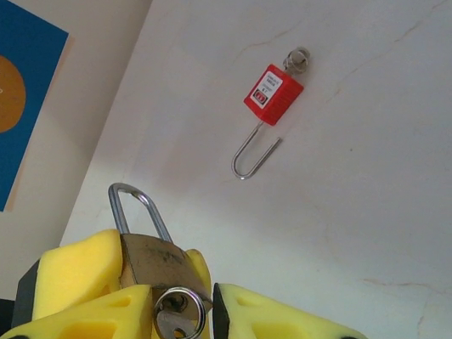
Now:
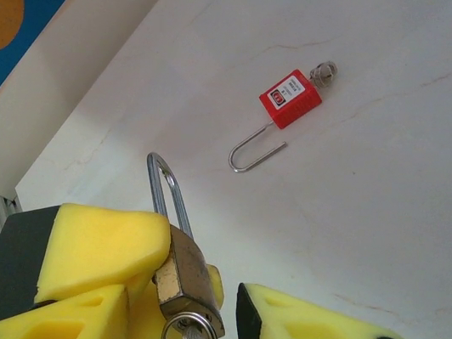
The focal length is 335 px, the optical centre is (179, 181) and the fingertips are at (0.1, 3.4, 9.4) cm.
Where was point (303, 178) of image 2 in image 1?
[305, 169]
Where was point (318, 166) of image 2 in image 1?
[316, 153]
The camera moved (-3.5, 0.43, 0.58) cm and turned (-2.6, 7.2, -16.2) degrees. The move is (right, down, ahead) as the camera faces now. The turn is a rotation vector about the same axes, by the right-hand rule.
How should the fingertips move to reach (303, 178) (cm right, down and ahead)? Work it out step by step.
In image 1: (305, 169)
Lens distortion: small
With the camera's turn undone = (305, 169) rotated by (2.6, -7.2, 16.2) degrees = (260, 183)
Shift in x = 260 - 303 = -43 px
Pixels from centre = 260 - 179 = 81 px
Depth = (focal length · move right - pixels from centre · move ahead) / shift = (335 · (-3.5) - 81 · 0.58) / (-43) = (-1172.5 - 46.98) / (-43) = -1219.48 / (-43) = 28.4 cm
Right of the camera = (x - centre x) · depth / focal length = (303 - 179) · 28.4 / 335 = 10.5 cm
Down from the camera = (y - centre y) · depth / focal length = (178 - 181) · 28.4 / 335 = -0.3 cm
From the fingertips = (right, down, depth) - fingertips = (10.5, -0.3, 28.4) - (0.1, 3.4, 9.4) = (10.4, -3.7, 19.0) cm
Would the fingertips close on that exact spot? no
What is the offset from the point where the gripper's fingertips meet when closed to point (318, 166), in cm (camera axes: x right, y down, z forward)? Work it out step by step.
In image 1: (316, 153)
Lens distortion: small
With the camera's turn undone = (316, 153) rotated by (2.6, -7.2, 16.2) degrees = (274, 171)
Shift in x = 274 - 318 = -44 px
Pixels from centre = 274 - 179 = 95 px
Depth = (focal length · move right - pixels from centre · move ahead) / shift = (335 · (-3.5) - 95 · 0.58) / (-44) = (-1172.5 - 55.1) / (-44) = -1227.6 / (-44) = 27.9 cm
Right of the camera = (x - centre x) · depth / focal length = (318 - 179) · 27.9 / 335 = 11.6 cm
Down from the camera = (y - centre y) · depth / focal length = (166 - 181) · 27.9 / 335 = -1.2 cm
From the fingertips = (right, down, depth) - fingertips = (11.6, -1.2, 27.9) - (0.1, 3.4, 9.4) = (11.5, -4.6, 18.5) cm
Would the fingertips close on that exact spot? no
